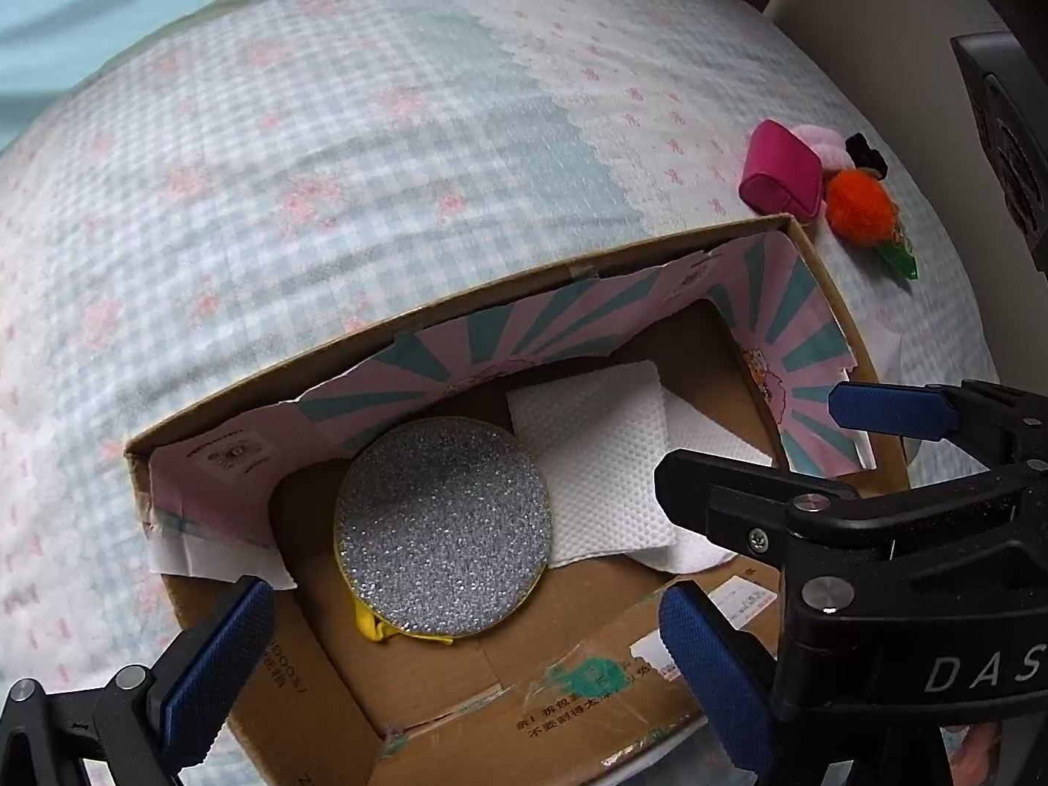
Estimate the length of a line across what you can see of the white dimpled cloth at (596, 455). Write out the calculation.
True size ≈ 9.6 cm
Opposite edges: (581, 375), (615, 552)
Size in the image = √((615 − 581)² + (552 − 375)²) = 180 px
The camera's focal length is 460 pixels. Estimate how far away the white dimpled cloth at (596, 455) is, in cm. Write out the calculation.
Depth = focal length × true size / size in the image = 460 × 9.6 / 180 = 24.5 cm
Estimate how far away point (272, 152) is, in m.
0.246
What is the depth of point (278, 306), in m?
0.237
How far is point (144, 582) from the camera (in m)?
0.211
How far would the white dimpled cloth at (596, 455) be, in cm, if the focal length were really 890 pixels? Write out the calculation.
Depth = focal length × true size / size in the image = 890 × 9.6 / 180 = 47.5 cm
